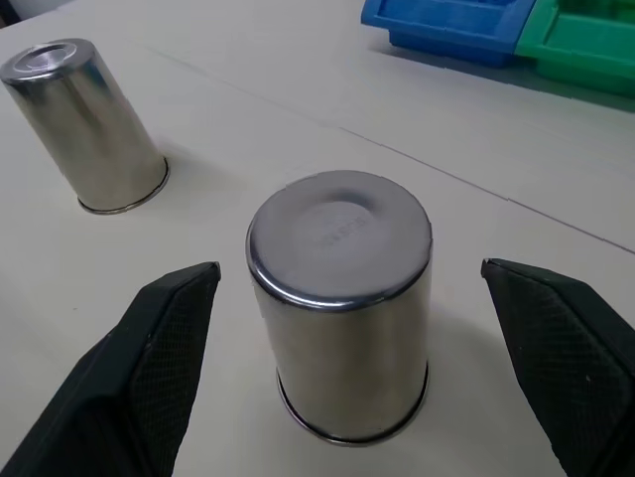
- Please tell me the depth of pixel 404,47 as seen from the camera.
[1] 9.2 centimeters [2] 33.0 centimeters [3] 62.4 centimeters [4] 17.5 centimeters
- [2] 33.0 centimeters
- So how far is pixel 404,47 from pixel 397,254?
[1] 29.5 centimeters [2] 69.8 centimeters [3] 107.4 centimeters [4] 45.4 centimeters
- [1] 29.5 centimeters
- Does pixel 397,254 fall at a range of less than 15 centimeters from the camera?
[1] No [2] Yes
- [2] Yes
